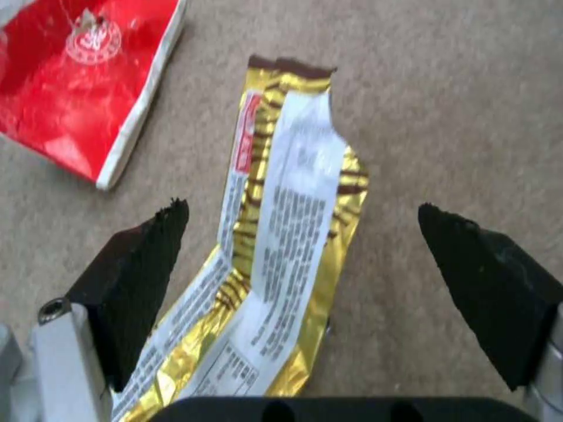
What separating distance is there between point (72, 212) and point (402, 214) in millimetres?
218

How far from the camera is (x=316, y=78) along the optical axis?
0.15 metres

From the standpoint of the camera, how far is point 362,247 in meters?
0.16

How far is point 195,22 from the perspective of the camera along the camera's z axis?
280 millimetres

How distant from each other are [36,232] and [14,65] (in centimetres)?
8.4

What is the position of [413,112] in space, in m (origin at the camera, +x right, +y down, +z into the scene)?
(0.090, -0.051, 0.196)

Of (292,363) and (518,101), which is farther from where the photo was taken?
(518,101)

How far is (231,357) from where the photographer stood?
0.14 meters

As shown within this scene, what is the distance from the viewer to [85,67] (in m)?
0.21

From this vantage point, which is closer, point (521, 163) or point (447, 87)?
point (521, 163)

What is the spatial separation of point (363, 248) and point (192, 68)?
0.614 feet

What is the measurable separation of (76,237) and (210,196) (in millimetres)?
92

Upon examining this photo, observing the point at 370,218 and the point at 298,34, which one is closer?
the point at 370,218

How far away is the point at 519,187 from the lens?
16.2cm

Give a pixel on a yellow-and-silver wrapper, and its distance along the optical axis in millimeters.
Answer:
(282, 251), 144 millimeters

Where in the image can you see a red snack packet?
[81, 75]

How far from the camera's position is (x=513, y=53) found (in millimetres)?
208

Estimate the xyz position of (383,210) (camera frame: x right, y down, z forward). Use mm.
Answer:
(59, 0, 167)

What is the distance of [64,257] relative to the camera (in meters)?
0.18
